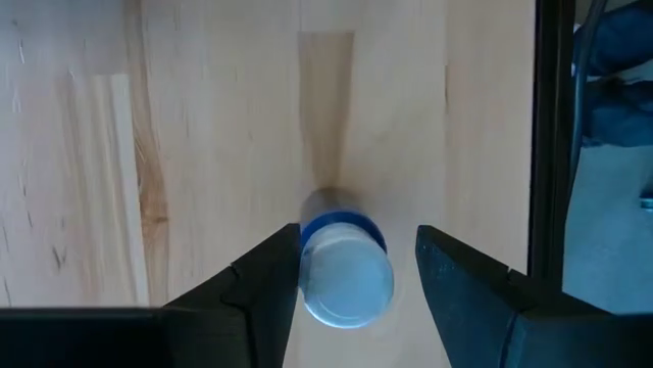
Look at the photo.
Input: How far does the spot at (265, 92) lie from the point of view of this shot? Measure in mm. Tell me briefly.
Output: 184 millimetres.
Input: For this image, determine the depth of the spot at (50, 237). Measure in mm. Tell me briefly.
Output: The camera is 189 millimetres from the spot at (50, 237).
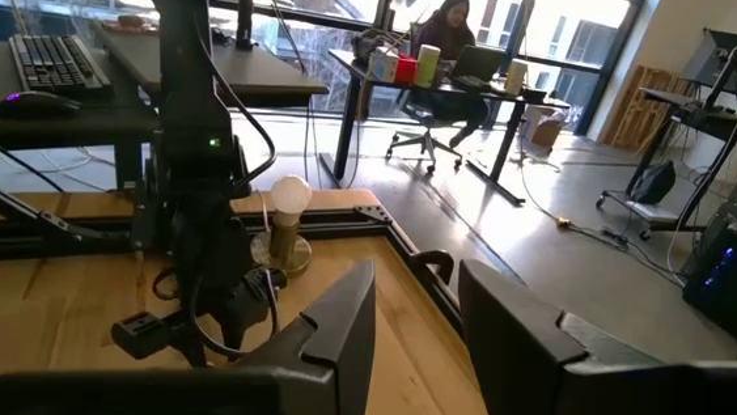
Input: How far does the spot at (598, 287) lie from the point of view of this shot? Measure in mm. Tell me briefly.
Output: 2387 millimetres.
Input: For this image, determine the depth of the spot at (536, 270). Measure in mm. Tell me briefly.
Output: The camera is 2411 millimetres from the spot at (536, 270).
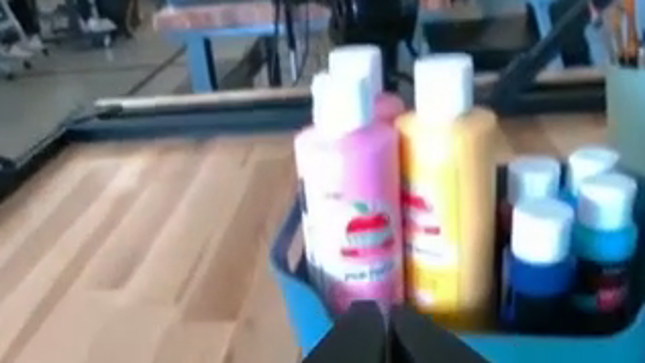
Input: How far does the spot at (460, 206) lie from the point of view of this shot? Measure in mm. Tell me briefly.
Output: 326 millimetres.
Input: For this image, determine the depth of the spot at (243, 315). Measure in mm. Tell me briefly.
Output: The camera is 398 millimetres from the spot at (243, 315).
